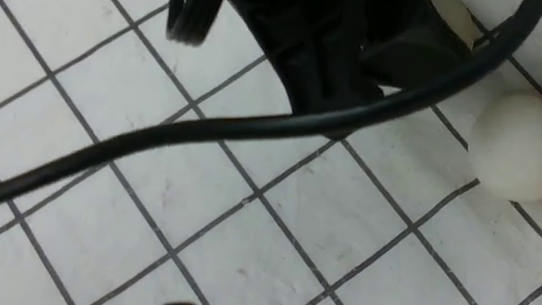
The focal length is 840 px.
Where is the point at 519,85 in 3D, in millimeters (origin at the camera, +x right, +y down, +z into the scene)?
(101, -27, 336)

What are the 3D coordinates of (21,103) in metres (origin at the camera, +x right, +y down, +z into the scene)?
(-0.101, -0.020, 0.362)

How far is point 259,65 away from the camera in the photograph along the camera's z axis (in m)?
0.354

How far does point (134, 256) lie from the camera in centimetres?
33.1

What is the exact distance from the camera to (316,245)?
32.2 centimetres

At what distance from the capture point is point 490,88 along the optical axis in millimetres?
337

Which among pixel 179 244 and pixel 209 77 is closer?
pixel 179 244

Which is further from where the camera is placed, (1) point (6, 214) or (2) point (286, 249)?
(1) point (6, 214)

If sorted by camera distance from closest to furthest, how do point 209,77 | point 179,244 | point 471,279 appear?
point 471,279, point 179,244, point 209,77

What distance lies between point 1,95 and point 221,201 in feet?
0.345

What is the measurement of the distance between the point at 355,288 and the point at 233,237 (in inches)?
2.01

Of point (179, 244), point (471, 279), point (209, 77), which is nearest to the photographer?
point (471, 279)

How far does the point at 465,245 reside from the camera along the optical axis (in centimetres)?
31.4

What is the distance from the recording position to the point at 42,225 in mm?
340

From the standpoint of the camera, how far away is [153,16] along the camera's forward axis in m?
0.370

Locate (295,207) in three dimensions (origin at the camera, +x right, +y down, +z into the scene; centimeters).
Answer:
(0.9, 2.1, 32.9)

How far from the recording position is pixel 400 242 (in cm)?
31.8

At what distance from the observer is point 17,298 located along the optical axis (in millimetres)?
330

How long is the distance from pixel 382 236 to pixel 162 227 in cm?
8.5

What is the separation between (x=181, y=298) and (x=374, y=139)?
0.315ft

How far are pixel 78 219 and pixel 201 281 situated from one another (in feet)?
0.181

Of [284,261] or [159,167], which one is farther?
[159,167]

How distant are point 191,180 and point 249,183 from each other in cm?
2.3
